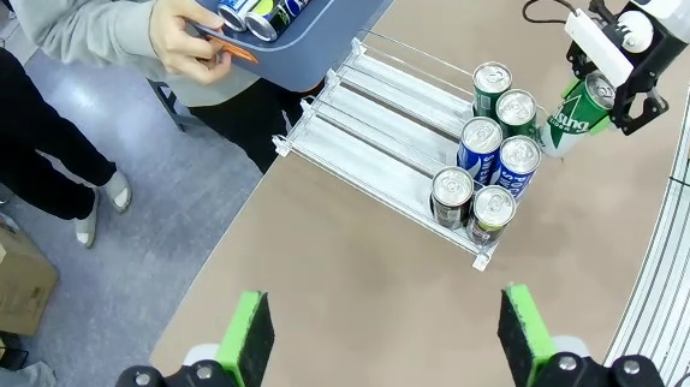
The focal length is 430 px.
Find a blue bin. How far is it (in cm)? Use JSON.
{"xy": [327, 27], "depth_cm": 46.8}
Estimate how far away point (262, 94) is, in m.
0.820
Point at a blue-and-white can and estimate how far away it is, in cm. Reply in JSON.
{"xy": [519, 159], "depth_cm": 50.5}
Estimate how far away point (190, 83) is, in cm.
68.8
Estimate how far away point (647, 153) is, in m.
0.635
